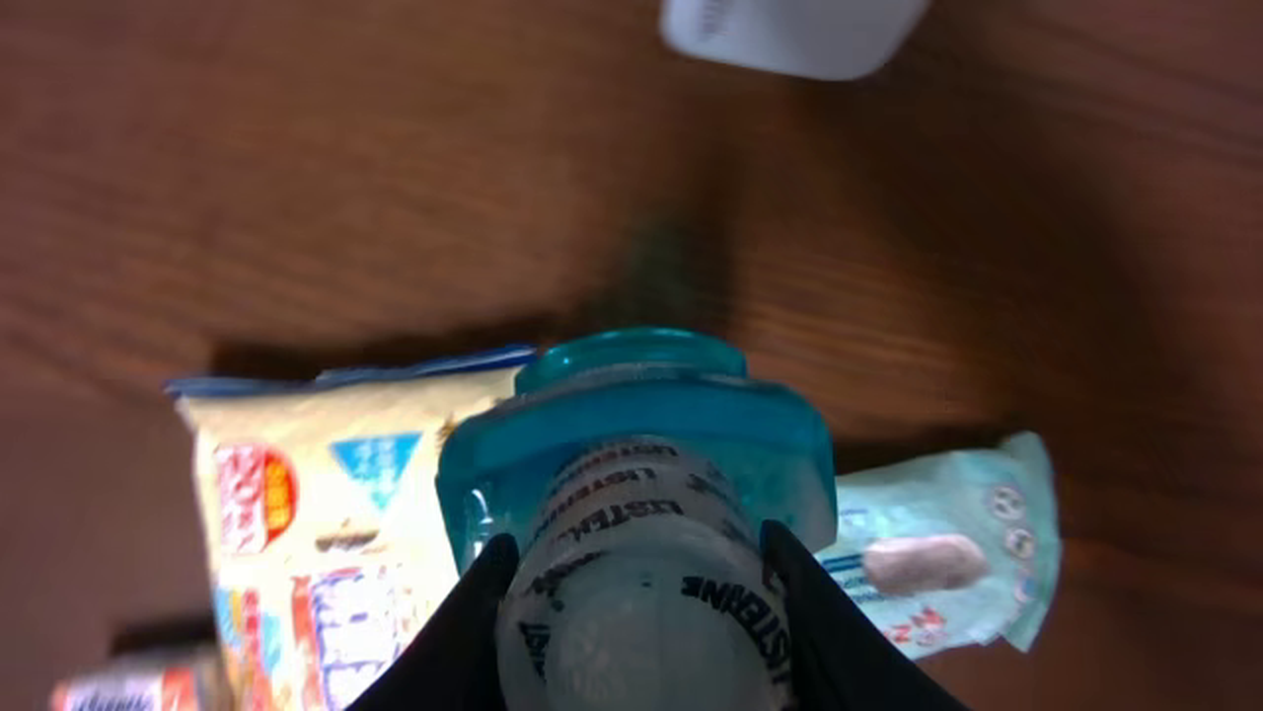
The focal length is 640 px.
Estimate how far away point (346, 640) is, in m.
0.219
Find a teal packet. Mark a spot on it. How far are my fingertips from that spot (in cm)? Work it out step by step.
Where the fingertips would meet: at (624, 587), depth ~ 9.5 cm
Teal packet: at (940, 559), depth ~ 23.5 cm
Forward = object depth - fingertip depth = 23.5 - 9.5 = 14.0 cm
Right of the fingertips ~ 11.6 cm
Down from the fingertips ~ 4.2 cm
Straight-line distance = sqrt(forward**2 + right**2 + down**2) = sqrt(14.0**2 + 11.6**2 + 4.2**2) = 18.7 cm
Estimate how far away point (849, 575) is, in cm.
23.5
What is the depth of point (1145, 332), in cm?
27.4
